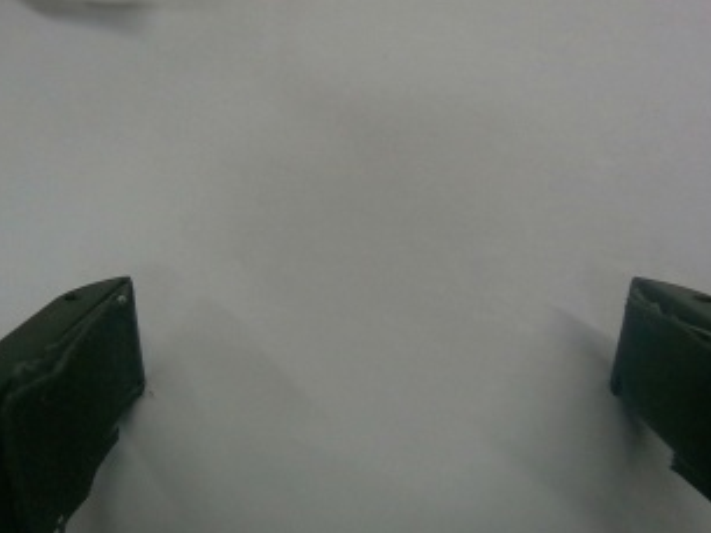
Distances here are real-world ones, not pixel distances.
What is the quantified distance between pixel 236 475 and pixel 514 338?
0.060m

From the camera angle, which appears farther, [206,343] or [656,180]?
[656,180]

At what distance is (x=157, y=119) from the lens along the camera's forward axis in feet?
0.416

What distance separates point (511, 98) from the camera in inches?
5.29

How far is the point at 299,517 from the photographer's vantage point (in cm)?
8.8

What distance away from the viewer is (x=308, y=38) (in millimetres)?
142

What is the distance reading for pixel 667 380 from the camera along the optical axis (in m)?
0.075

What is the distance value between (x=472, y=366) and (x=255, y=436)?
44mm

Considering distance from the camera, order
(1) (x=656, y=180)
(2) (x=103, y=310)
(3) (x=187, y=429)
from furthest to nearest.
1. (1) (x=656, y=180)
2. (3) (x=187, y=429)
3. (2) (x=103, y=310)

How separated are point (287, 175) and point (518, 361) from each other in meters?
0.066

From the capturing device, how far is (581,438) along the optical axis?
0.315ft

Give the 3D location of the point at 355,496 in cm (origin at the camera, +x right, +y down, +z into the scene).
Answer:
(0.0, 4.1, 9.0)

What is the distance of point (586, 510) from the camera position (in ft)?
0.297

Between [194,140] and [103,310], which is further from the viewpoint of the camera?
[194,140]

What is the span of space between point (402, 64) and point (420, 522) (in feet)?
0.366

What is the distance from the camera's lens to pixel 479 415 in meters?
0.097

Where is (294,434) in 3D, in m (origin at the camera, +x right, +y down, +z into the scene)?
(-0.011, 0.031, 0.094)

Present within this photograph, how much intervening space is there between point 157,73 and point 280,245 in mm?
64

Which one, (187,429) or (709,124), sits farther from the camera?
(709,124)

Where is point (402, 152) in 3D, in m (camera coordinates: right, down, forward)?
(0.011, -0.028, 0.125)

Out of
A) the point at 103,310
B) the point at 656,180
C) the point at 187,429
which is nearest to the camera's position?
the point at 103,310

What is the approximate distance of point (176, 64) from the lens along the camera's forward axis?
13.6 cm
